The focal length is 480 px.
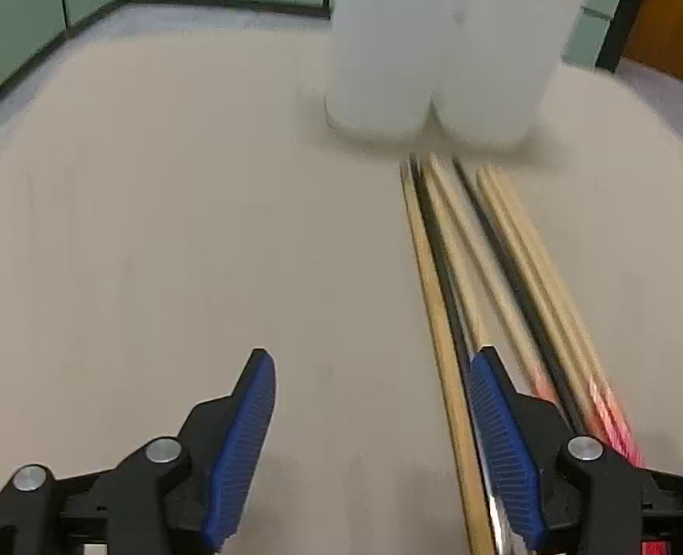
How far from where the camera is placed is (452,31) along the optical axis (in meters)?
0.23

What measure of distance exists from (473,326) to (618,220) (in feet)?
0.46

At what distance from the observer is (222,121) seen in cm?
28.1

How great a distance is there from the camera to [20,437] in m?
0.15

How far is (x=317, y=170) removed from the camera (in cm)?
25.8

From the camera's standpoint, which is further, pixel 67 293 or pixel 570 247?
pixel 570 247

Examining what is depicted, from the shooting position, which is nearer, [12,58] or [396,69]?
[396,69]

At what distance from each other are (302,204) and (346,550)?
16.4 cm

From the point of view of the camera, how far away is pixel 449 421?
0.17 metres

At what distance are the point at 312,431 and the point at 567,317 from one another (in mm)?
128

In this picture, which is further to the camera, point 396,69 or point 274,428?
point 396,69

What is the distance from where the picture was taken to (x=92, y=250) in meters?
0.21

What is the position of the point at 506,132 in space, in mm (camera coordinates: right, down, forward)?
(109, -95, 291)

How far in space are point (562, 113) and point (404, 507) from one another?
32.8cm

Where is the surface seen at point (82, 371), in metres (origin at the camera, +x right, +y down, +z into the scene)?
(-0.104, 0.040, 0.168)

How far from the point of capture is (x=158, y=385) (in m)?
0.17

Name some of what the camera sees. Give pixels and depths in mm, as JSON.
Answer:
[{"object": "chopsticks", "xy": [472, 296], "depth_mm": 212}, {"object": "desk", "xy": [125, 250], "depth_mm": 209}]

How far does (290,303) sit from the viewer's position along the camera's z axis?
0.20 meters
